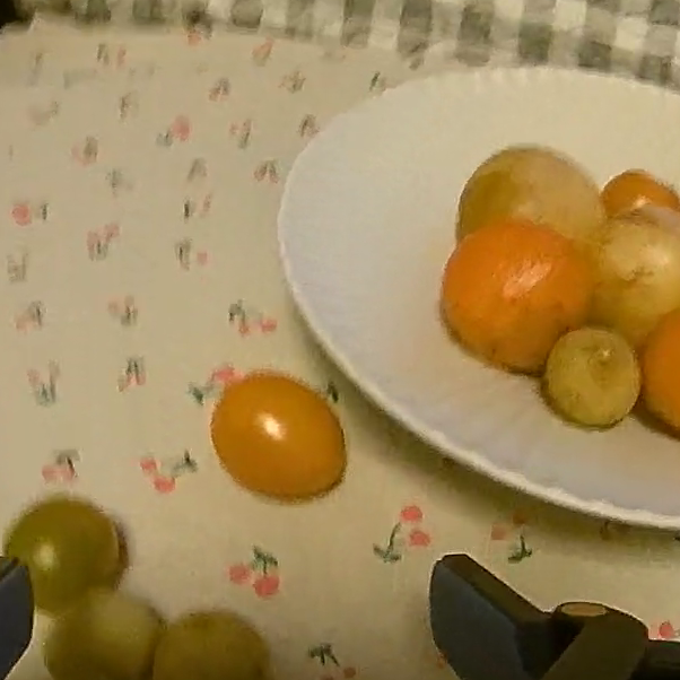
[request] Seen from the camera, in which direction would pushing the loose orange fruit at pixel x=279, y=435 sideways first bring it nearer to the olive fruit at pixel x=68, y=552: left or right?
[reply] Left.
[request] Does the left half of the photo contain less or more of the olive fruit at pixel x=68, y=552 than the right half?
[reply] More.
